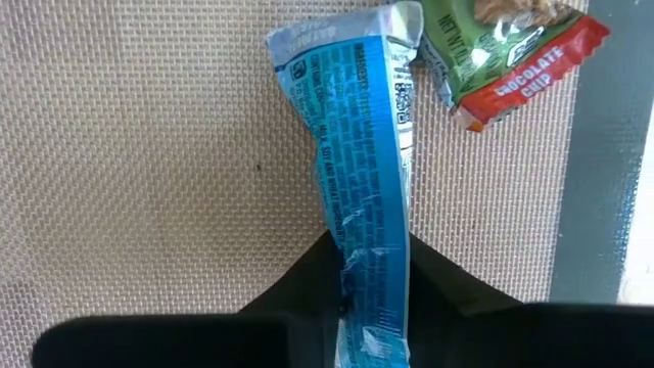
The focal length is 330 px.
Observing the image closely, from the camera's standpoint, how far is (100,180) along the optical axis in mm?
93

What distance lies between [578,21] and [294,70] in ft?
0.225

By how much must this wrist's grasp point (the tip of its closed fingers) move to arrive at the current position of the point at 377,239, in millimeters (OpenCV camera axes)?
(0, -6, -31)

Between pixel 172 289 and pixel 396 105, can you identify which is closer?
pixel 396 105

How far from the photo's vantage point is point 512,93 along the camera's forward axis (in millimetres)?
84

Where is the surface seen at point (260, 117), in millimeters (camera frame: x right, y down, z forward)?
(-20, -18, 90)

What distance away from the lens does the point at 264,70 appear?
0.288 ft

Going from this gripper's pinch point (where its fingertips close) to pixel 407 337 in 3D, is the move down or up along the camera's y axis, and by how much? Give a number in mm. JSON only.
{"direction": "down", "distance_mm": 20}

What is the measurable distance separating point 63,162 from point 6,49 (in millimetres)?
30

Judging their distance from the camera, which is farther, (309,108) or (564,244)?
(564,244)

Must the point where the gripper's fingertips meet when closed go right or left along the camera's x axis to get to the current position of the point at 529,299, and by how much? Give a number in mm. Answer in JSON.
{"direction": "right", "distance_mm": 54}

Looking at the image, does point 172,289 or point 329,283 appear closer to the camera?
point 329,283

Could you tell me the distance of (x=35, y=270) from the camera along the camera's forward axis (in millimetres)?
98

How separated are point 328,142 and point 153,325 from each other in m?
0.052

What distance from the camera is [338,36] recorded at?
7.1 centimetres

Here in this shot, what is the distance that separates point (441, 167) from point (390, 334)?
49 millimetres

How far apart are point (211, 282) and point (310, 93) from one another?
0.214 ft

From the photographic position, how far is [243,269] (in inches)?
3.95

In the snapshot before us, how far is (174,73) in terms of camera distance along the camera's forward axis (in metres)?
0.087

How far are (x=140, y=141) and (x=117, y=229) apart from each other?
28mm

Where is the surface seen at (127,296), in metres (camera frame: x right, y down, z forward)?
(-0.064, 0.035, 0.101)

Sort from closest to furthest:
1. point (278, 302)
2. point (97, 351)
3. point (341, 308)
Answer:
point (97, 351) < point (278, 302) < point (341, 308)

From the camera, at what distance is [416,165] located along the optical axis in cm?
9.9

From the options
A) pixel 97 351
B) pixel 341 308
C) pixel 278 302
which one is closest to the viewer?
pixel 97 351

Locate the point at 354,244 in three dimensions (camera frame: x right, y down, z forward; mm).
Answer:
(5, 14, 80)

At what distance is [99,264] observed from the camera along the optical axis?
9.9 centimetres

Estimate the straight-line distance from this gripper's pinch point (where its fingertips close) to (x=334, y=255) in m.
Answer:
0.029
